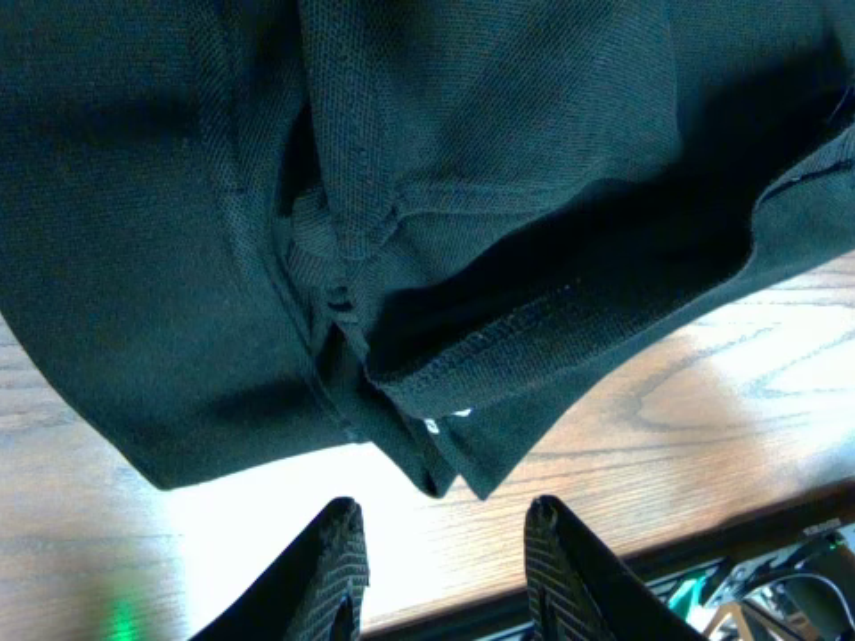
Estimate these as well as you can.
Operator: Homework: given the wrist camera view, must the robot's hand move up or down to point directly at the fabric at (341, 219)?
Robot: Up in the wrist-cam view.
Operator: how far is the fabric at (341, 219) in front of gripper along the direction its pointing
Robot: I'd say 6.4 centimeters.
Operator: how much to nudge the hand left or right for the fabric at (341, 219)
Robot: About 2.5 centimeters to the left, I think.
